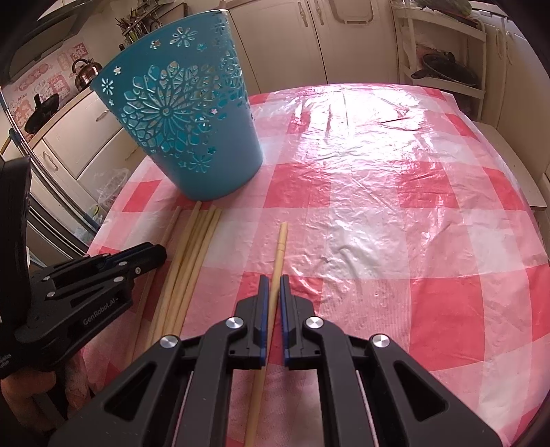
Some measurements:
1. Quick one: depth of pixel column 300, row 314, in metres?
Pixel column 300, row 314 sits about 0.087 metres away.
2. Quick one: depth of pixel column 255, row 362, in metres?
Pixel column 255, row 362 sits about 0.065 metres away.
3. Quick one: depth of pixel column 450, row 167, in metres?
Pixel column 450, row 167 sits about 0.141 metres away.
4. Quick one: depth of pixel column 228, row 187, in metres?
Pixel column 228, row 187 sits about 0.196 metres away.
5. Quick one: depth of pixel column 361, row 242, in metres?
Pixel column 361, row 242 sits about 0.133 metres away.
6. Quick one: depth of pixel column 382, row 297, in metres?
Pixel column 382, row 297 sits about 0.108 metres away.
